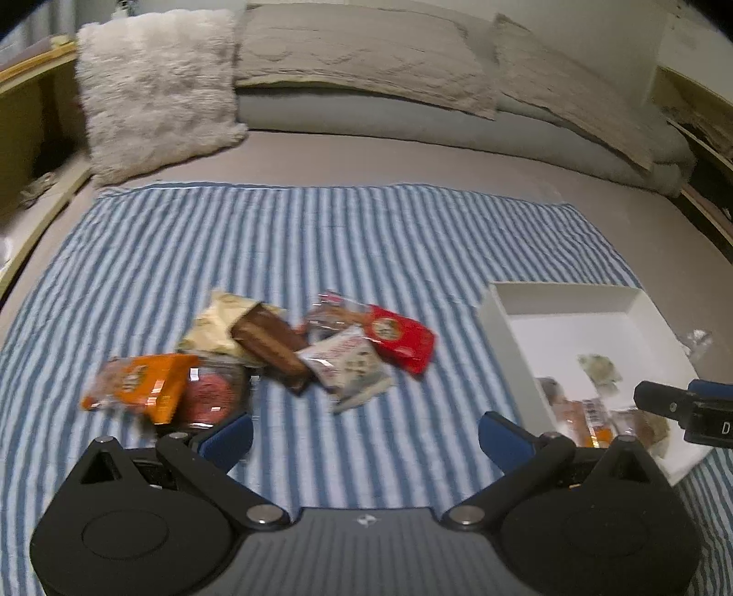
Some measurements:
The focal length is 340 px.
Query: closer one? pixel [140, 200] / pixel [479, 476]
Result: The nearer one is pixel [479, 476].
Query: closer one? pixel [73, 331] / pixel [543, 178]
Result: The nearer one is pixel [73, 331].
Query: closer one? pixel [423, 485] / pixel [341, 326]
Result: The nearer one is pixel [423, 485].
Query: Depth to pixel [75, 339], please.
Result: Maybe 265 millimeters.
